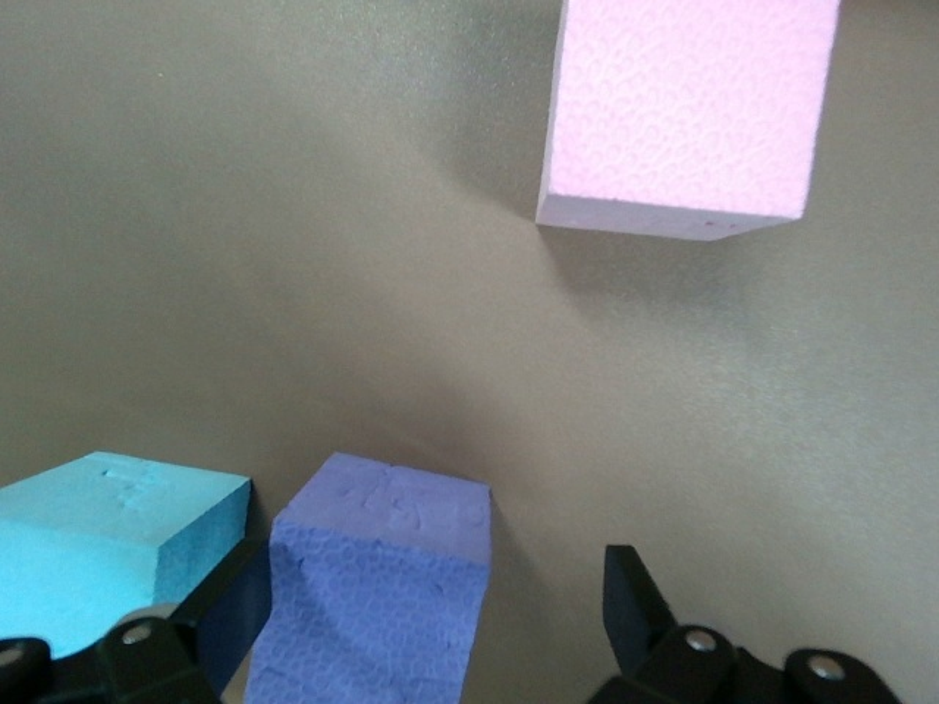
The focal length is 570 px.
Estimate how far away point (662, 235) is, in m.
0.188
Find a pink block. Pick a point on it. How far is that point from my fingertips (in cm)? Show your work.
Where the fingertips would meet: at (438, 573), depth: about 16.4 cm
Pink block: at (682, 109), depth: about 12.7 cm
Ahead = object depth - fingertip depth = 12.7 - 16.4 = -3.7 cm
Right of the fingertips: about 5.7 cm
Down from the fingertips: about -11.8 cm
Total distance = sqrt(ahead^2 + right^2 + down^2) = sqrt((-3.7)^2 + 5.7^2 + (-11.8)^2) = 13.6 cm
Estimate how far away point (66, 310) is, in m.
0.208
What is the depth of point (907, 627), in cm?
20.6
